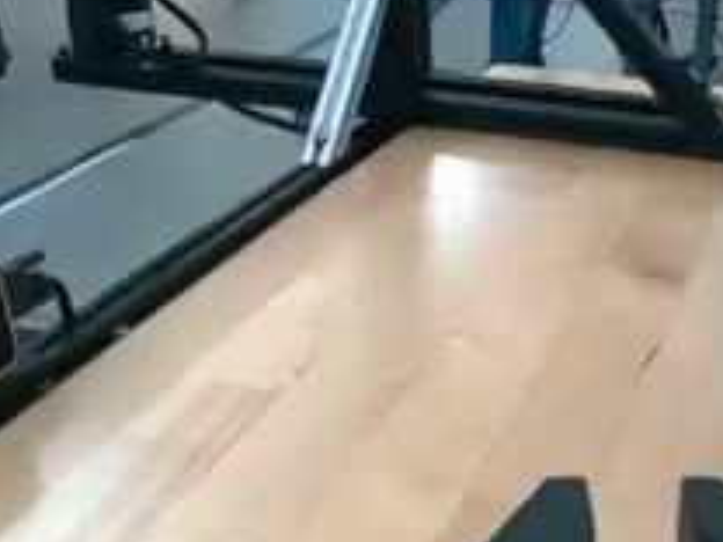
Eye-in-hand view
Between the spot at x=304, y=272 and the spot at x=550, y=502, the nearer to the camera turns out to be the spot at x=550, y=502.
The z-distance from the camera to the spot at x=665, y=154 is 74.8cm.
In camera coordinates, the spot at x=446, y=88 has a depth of 82.8cm.
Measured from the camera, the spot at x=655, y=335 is 50.7cm away.
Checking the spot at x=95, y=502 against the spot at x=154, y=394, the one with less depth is the spot at x=95, y=502.
